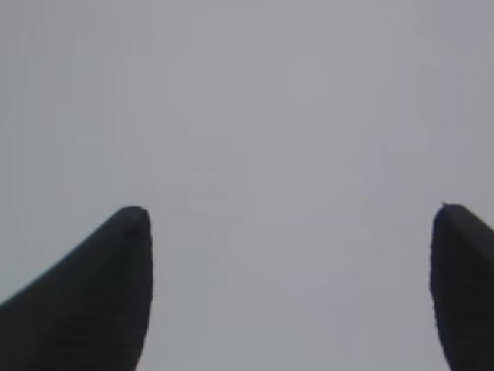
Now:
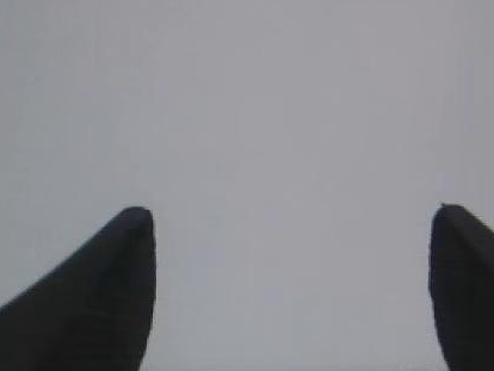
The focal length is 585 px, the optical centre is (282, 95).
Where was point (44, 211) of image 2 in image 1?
out of view
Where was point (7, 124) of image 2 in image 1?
out of view
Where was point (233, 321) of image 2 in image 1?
out of view
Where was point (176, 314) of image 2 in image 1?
out of view
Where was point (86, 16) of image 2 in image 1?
out of view
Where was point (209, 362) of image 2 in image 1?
out of view
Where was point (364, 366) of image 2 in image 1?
out of view
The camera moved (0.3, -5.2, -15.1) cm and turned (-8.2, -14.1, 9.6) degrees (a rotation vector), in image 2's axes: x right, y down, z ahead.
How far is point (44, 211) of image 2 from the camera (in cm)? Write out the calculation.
Match in image 1: out of view, so can't triangulate
Depth ≈ 58.6 cm
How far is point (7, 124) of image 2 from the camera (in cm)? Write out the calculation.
Match in image 1: out of view, so can't triangulate
Depth ≈ 57.2 cm
